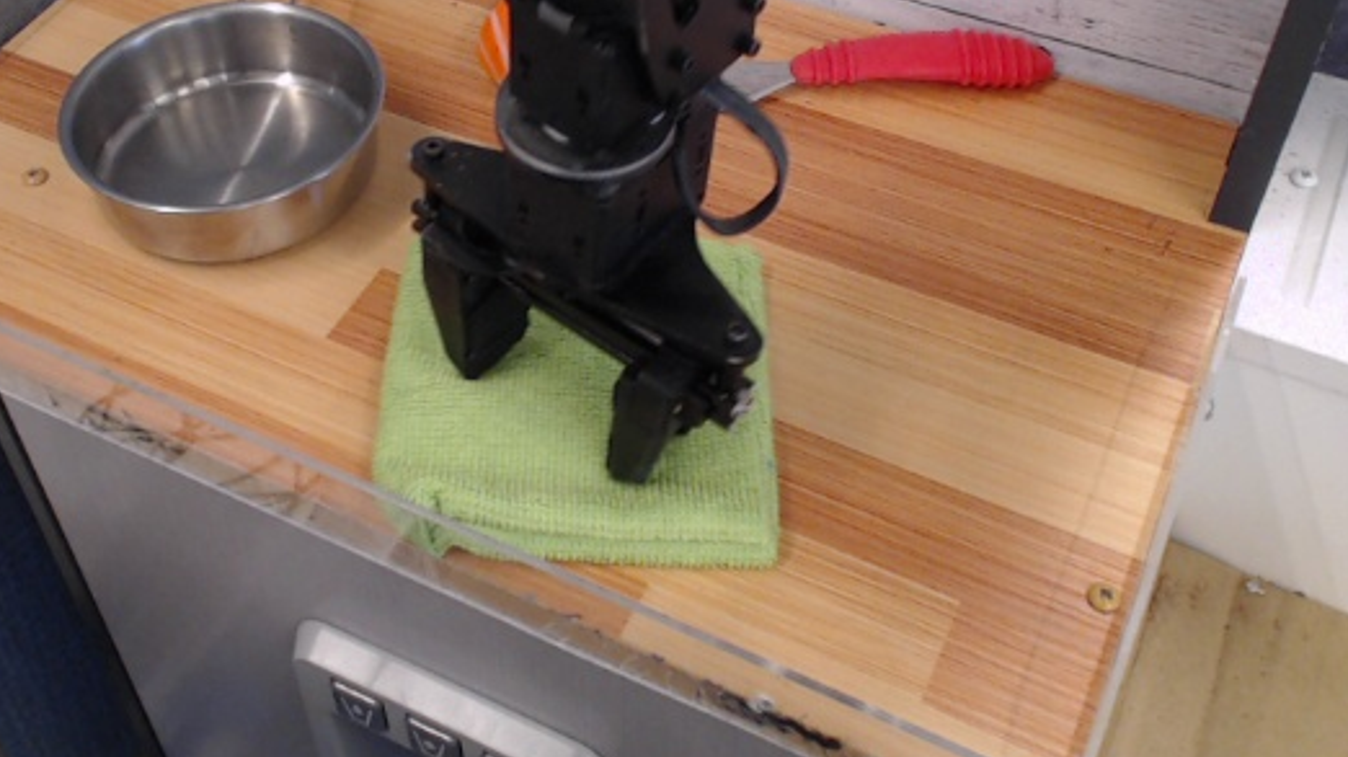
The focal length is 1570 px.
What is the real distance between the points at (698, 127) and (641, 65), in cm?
4.5
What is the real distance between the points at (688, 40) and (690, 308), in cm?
7.4
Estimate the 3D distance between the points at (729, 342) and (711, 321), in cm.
0.7
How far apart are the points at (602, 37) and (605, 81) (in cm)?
1.2
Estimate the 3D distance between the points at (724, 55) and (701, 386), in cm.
8.3
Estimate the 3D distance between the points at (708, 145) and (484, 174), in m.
0.057
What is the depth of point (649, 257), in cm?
37.4
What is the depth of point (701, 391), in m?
0.370
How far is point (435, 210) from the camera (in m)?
0.406
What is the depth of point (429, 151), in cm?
39.5
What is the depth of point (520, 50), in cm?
32.9
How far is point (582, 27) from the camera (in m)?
0.311
